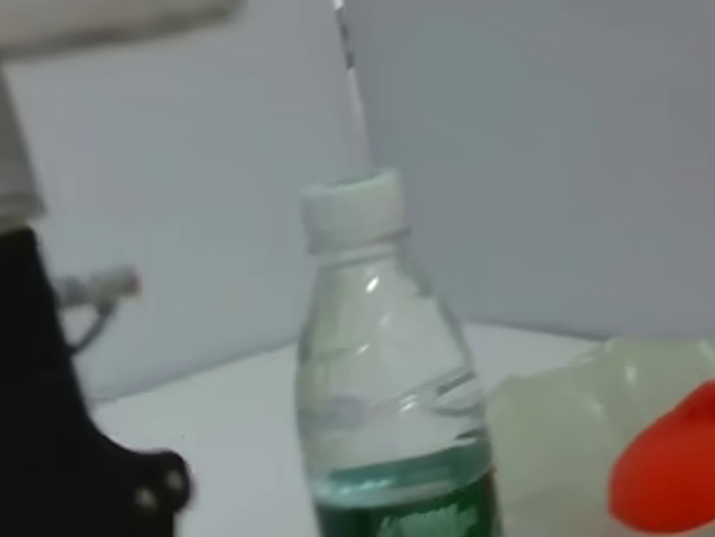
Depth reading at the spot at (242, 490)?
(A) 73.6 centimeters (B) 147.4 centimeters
(A) 73.6 centimeters
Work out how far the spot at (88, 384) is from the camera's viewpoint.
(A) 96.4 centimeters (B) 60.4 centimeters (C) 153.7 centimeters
(A) 96.4 centimeters
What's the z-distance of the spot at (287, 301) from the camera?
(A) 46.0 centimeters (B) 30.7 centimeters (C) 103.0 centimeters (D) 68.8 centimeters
(C) 103.0 centimeters
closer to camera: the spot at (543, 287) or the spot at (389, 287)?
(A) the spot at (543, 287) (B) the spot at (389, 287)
(B) the spot at (389, 287)
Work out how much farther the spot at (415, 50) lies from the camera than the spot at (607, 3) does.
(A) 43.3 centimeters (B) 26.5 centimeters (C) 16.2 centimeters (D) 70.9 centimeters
(C) 16.2 centimeters
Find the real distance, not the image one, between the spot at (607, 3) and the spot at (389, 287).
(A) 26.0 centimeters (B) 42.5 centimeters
(B) 42.5 centimeters
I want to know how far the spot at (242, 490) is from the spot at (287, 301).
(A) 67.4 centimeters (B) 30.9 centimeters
(B) 30.9 centimeters
